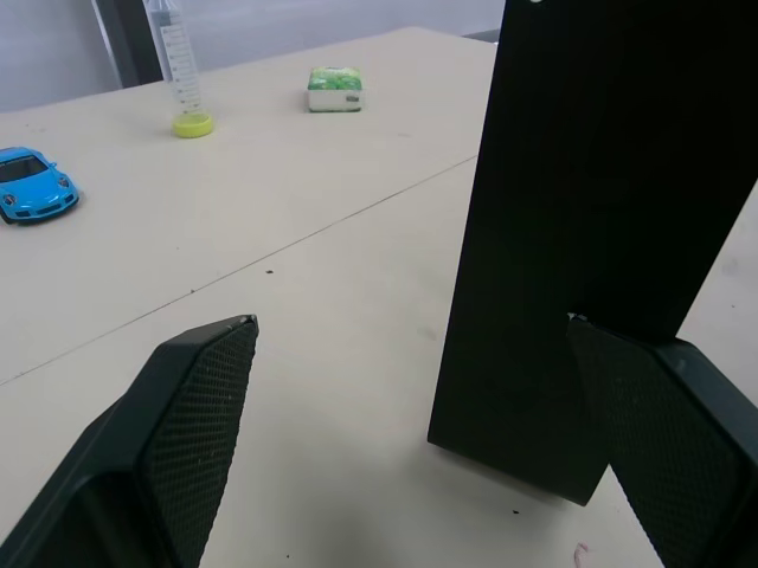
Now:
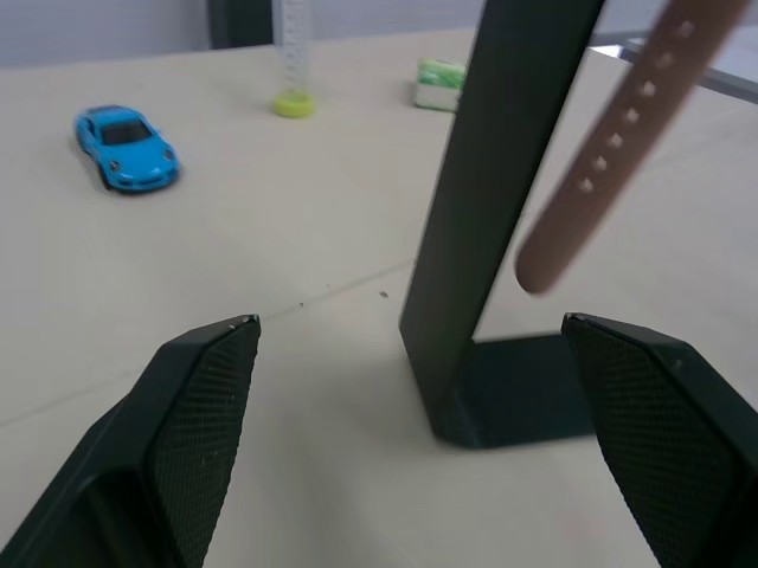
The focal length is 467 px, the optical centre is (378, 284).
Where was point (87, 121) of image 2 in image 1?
out of view
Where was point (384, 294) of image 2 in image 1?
[270, 271]
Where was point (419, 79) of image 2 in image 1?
[310, 86]
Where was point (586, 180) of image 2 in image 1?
moved
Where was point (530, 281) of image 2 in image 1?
moved
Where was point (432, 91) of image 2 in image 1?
[323, 95]
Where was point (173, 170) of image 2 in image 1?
[71, 197]
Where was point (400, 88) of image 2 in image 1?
[296, 97]
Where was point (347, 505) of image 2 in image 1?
hidden
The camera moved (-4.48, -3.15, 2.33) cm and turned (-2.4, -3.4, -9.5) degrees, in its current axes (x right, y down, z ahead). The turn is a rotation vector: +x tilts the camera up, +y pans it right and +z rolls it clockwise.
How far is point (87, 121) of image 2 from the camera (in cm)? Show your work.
In image 1: out of view, so can't triangulate
Estimated depth ≈ 30.4 cm
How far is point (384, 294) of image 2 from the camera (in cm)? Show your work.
In image 1: (270, 271)
Lens distortion: small
With the camera's turn undone = (270, 271) rotated by (2.4, 3.4, 9.5) degrees = (304, 237)
Parallax in x = 304 - 384 = -80 px
Pixels from centre = 304 - 378 = -74 px
Depth = (focal length · move right - pixels from centre · move ahead) / parallax = (467 · (-4.48) - (-74) · 2.33) / (-80) = (-2092.16 - (-172.42)) / (-80) = -1919.74 / (-80) = 24.0 cm
